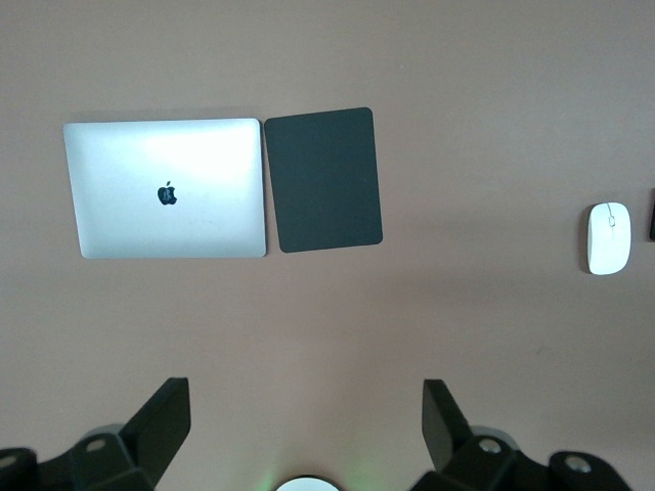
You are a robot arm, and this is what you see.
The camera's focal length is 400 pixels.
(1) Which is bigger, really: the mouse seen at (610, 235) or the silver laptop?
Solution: the silver laptop
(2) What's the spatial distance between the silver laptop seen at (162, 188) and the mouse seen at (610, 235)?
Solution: 69.2 cm
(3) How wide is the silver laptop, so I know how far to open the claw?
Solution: 21.2 cm
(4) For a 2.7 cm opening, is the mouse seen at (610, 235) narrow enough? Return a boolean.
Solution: false
